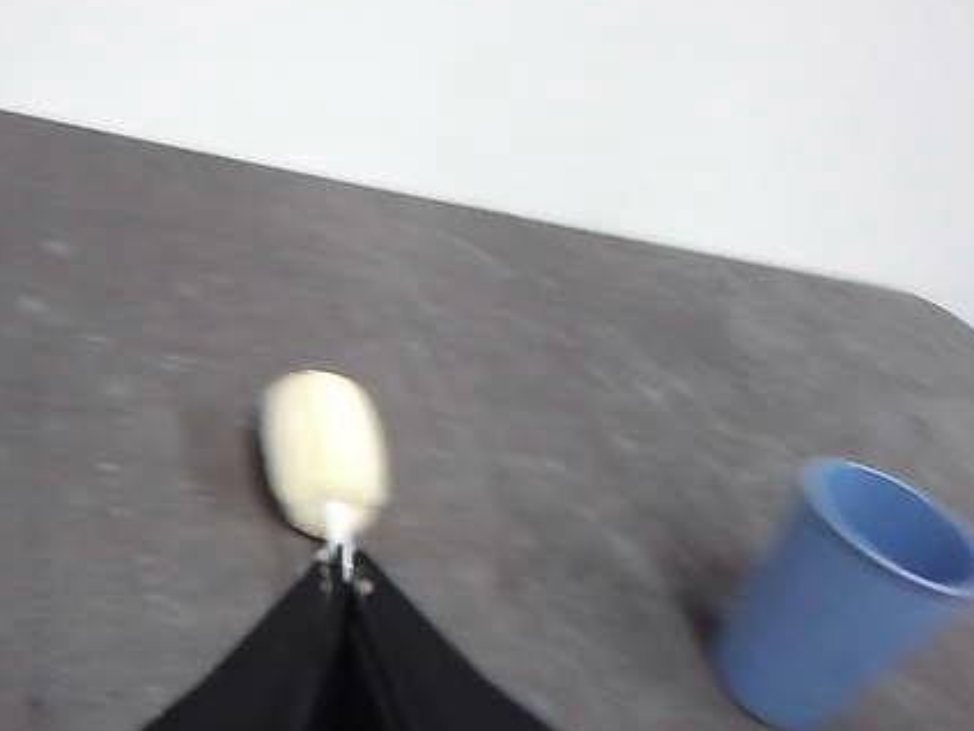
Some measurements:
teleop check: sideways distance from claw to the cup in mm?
209 millimeters right
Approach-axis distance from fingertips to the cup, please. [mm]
about 250 millimeters
